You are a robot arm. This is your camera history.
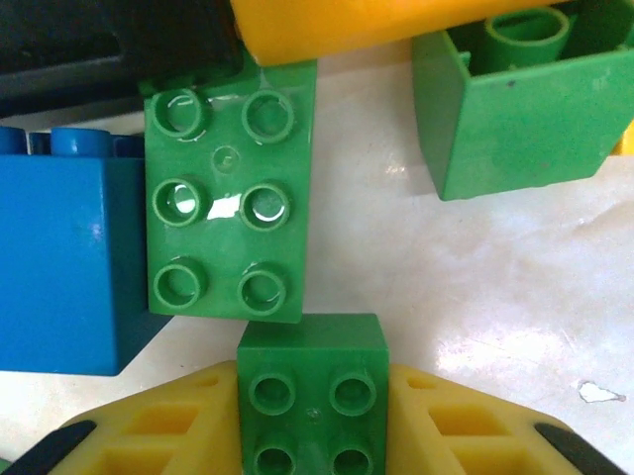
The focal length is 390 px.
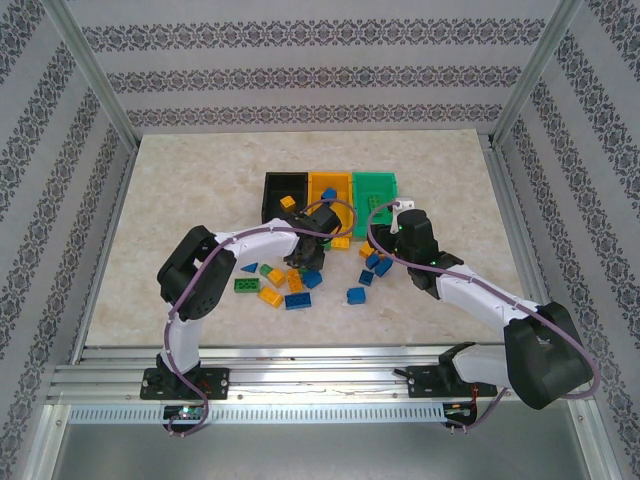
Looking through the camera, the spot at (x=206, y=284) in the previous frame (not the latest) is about 0.08 m away.
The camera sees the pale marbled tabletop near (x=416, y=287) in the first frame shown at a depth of 0.10 m.
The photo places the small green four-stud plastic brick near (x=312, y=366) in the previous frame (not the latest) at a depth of 0.08 m.
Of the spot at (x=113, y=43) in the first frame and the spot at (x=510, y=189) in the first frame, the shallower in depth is the spot at (x=113, y=43) in the first frame.
